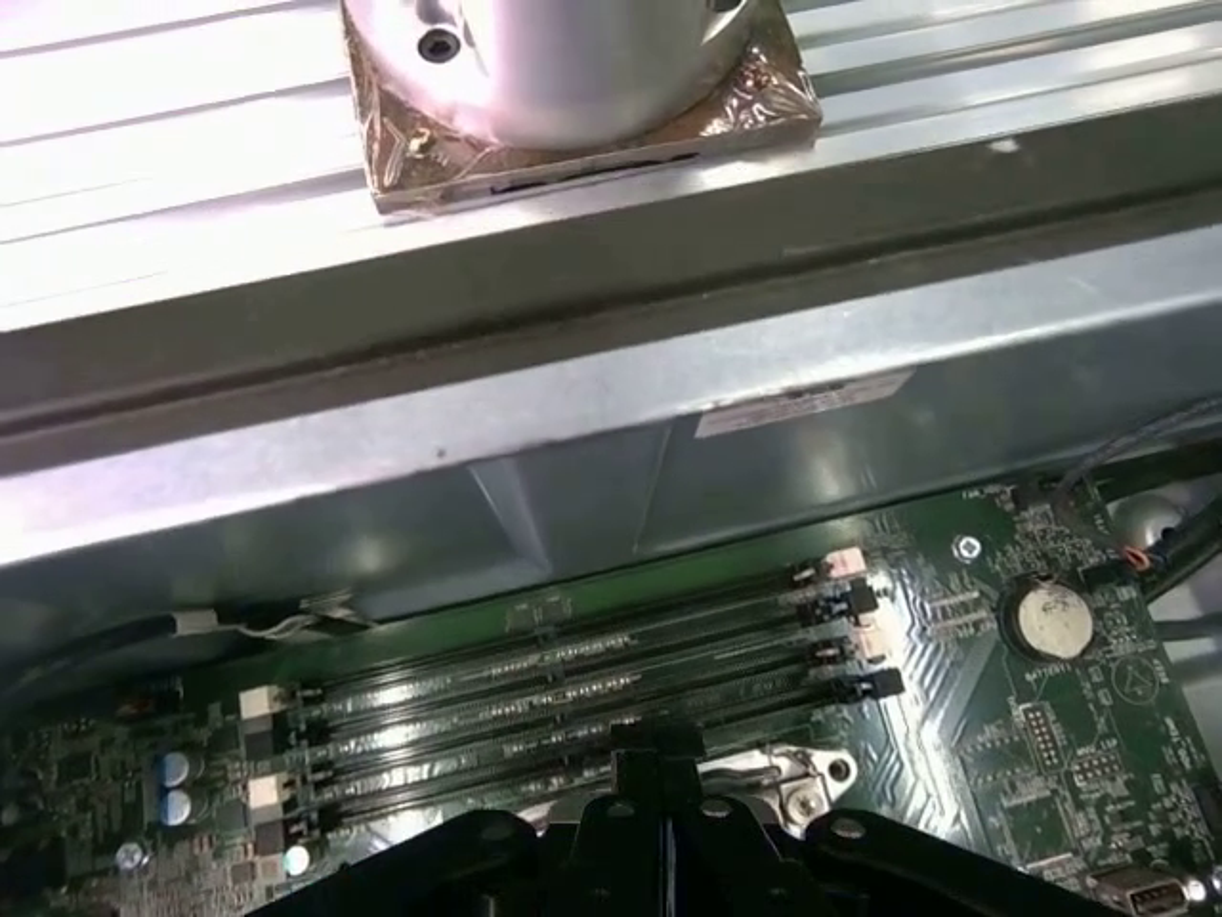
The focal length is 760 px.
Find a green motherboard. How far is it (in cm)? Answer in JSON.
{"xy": [944, 640], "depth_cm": 20.5}
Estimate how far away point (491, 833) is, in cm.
10.5
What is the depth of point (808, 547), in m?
0.209
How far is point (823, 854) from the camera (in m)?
0.106
